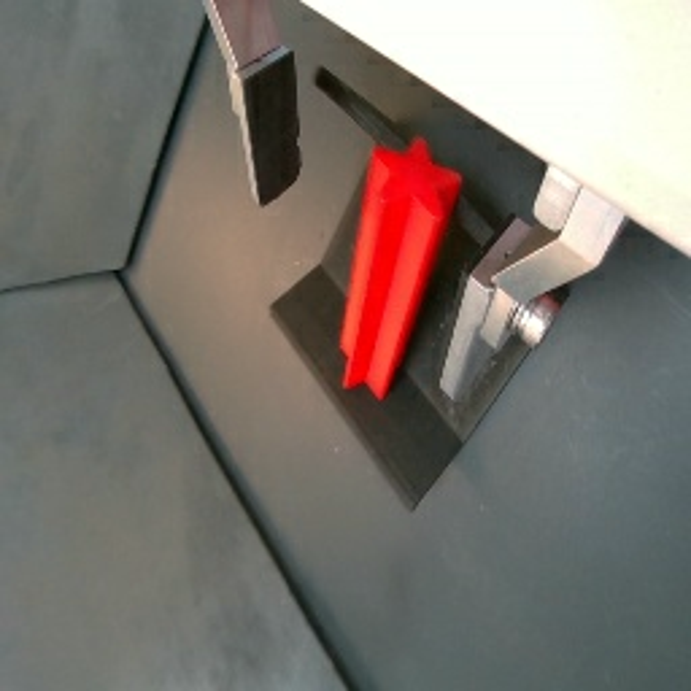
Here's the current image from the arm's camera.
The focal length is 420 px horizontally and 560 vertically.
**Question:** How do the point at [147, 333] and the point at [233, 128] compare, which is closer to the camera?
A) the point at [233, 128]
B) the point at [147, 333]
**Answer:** A) the point at [233, 128]

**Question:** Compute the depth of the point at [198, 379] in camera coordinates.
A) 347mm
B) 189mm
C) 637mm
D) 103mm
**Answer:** A) 347mm

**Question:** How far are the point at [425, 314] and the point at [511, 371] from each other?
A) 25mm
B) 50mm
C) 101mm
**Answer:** B) 50mm

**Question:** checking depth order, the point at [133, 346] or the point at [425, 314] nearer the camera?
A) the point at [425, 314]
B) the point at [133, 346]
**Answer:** A) the point at [425, 314]

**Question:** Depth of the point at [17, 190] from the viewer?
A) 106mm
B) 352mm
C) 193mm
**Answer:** B) 352mm

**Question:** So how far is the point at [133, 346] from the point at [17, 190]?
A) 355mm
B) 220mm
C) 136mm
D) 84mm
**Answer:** C) 136mm

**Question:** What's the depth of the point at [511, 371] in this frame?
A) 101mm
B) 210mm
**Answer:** B) 210mm

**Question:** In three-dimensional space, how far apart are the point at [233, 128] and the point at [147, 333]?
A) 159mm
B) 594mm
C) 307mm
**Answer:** A) 159mm

